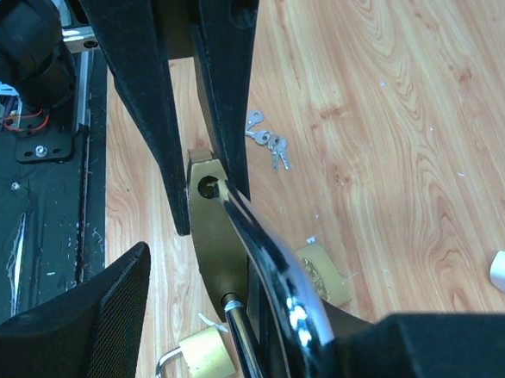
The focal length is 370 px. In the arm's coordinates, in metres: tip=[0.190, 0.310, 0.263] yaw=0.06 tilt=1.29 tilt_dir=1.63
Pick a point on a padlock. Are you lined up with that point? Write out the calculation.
Padlock: pixel (203, 350)
Where the gripper would land if lowered straight down: (197, 253)
Offset right in the picture ≈ -0.003 m
Offset up in the picture ≈ -0.025 m
Picture right, in the arm's axes = (cos(yaw), sin(yaw)) = (cos(0.06), sin(0.06)) = (0.998, 0.060)
Picture up, in the arm's axes = (-sin(yaw), cos(yaw)) = (-0.060, 0.998)
Move = offset right · picture right + offset up · picture up = -0.003 · (0.998, 0.060) + (-0.025) · (-0.060, 0.998) = (-0.001, -0.025) m
Target = tip + move = (0.190, 0.310) + (-0.001, -0.025) = (0.189, 0.285) m
Distance to move = √((-0.001)² + (-0.025)²) = 0.025 m
Lined up (within 0.02 m)? 0.025 ≥ 0.02, so no
